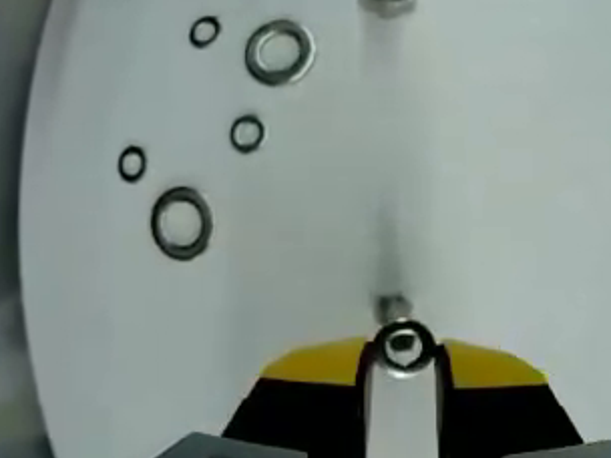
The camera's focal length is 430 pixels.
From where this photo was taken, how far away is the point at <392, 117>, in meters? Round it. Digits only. 0.19
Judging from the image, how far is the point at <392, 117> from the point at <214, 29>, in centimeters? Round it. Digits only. 11
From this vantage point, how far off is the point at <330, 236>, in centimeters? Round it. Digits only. 19
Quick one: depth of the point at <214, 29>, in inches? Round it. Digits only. 8
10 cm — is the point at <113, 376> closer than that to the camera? No
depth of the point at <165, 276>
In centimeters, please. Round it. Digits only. 21
